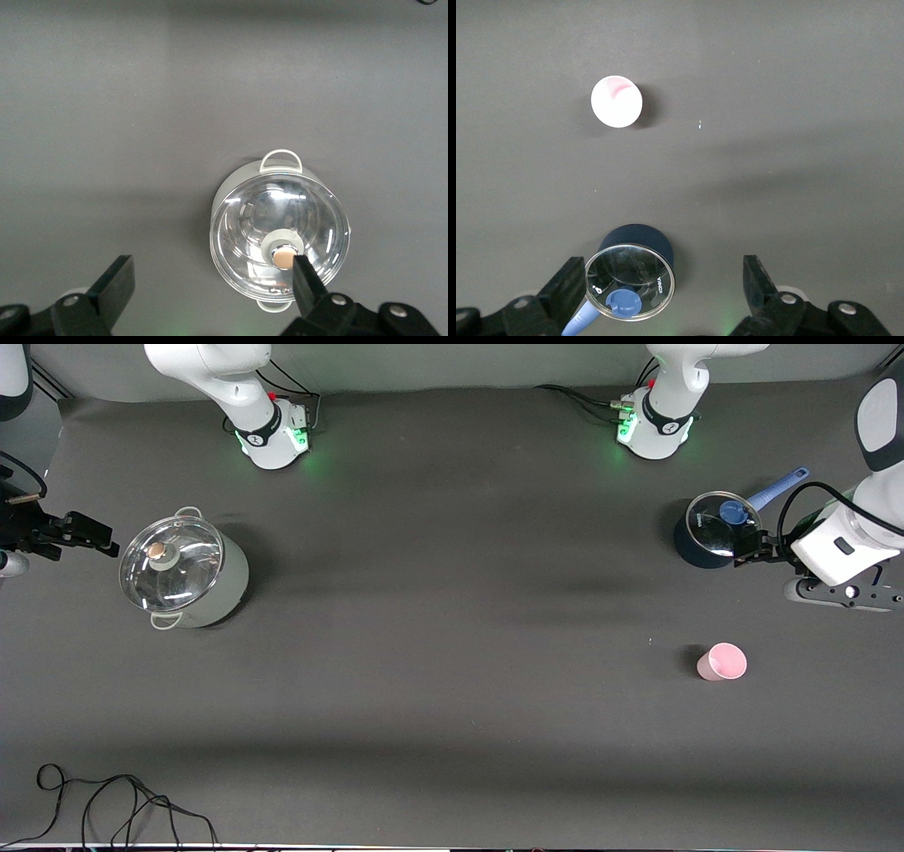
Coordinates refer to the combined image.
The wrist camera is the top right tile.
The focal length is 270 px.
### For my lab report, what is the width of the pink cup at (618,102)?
7.8 centimetres

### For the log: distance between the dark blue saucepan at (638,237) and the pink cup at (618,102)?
24.8 centimetres

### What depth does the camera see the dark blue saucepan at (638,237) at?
50.7 centimetres

